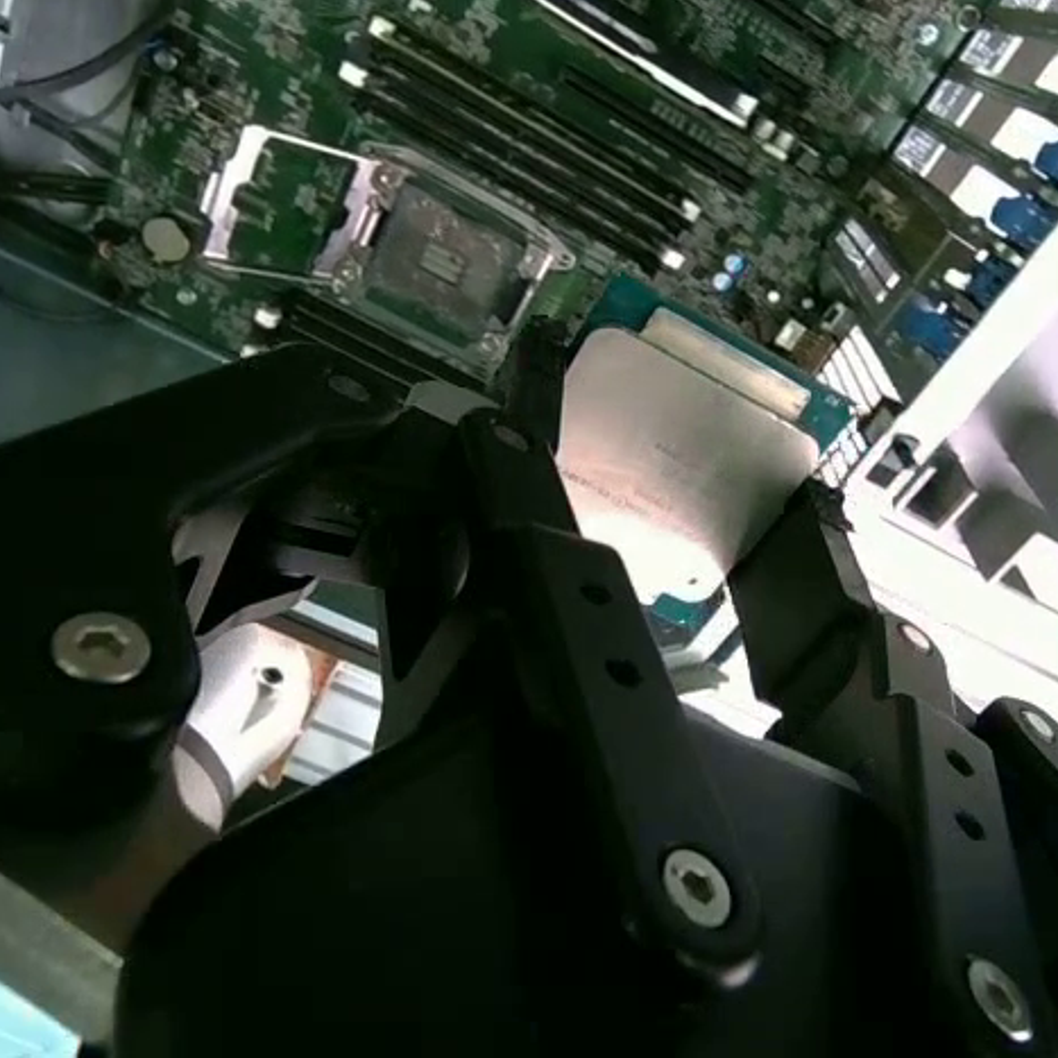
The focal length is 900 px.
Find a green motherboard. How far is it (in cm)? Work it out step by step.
Location: (433, 152)
Edges: (121, 175), (864, 175)
Apparent span = 864 - 121 = 743 px
Actual span ≈ 32.2 cm
Depth = focal length · actual span / apparent span = 900 · 32.2 / 743 = 39.0 cm
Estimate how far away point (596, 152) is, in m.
0.378
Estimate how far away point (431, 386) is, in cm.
12.3
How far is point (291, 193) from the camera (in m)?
0.393
